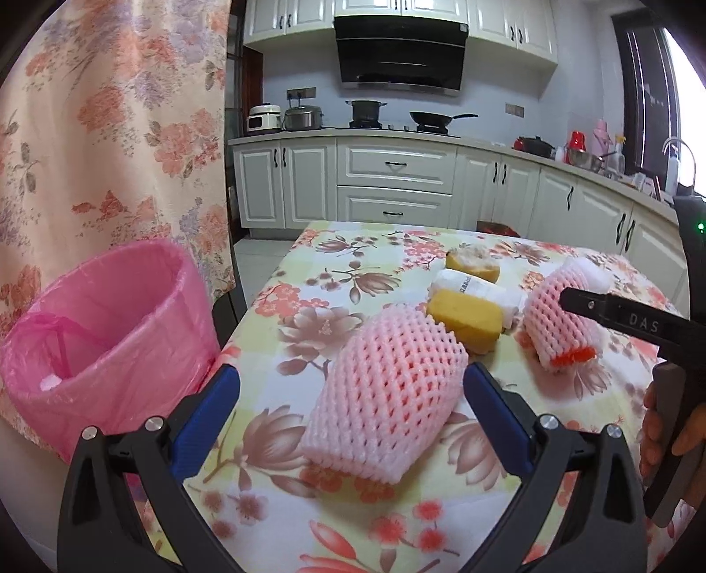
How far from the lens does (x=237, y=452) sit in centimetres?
14.2

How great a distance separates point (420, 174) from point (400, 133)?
0.285 meters

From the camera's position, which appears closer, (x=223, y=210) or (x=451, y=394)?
(x=451, y=394)

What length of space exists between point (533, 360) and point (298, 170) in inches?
68.28

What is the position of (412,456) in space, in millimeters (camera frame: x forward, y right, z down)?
(109, 28, 78)

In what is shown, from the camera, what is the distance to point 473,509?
108 mm

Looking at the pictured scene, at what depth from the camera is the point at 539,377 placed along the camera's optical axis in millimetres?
186

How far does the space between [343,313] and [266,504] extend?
0.612 ft

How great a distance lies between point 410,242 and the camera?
16.27 inches

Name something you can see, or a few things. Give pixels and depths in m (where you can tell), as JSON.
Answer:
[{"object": "table", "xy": [309, 273], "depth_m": 0.330}, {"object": "pink bag", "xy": [110, 335]}, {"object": "floral curtain", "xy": [110, 132]}, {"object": "white bottle", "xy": [477, 289], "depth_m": 0.253}, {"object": "pink foam fruit net", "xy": [384, 397]}]

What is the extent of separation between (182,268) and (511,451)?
0.751 ft

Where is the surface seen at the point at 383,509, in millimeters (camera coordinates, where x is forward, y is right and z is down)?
(116, 18, 123)

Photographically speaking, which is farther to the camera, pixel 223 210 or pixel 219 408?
pixel 223 210

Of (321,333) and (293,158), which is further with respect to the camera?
(293,158)

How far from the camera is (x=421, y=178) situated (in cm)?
152.6

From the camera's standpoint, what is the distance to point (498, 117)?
160.0 cm

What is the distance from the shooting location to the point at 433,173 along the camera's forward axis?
1496mm

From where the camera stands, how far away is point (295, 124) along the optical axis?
1636 mm
